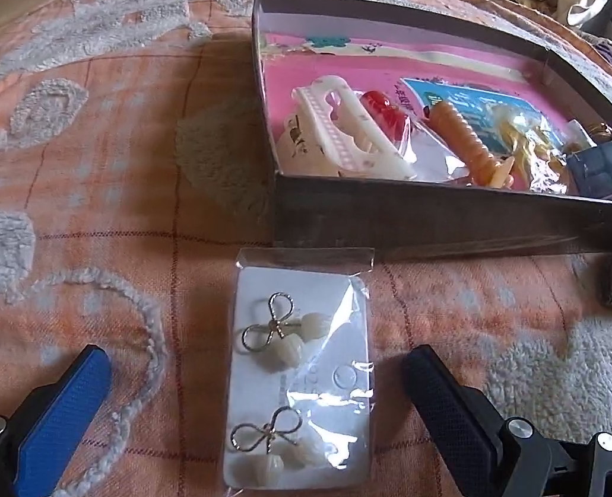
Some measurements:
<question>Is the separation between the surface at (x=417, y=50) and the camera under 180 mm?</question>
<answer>Nope.</answer>
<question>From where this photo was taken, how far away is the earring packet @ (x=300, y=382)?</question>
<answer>90 mm.</answer>
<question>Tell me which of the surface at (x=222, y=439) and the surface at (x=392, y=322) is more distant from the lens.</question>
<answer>The surface at (x=392, y=322).</answer>
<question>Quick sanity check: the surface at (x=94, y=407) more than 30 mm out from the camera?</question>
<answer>Yep.</answer>
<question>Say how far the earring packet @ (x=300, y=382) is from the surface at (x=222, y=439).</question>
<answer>25 mm.</answer>
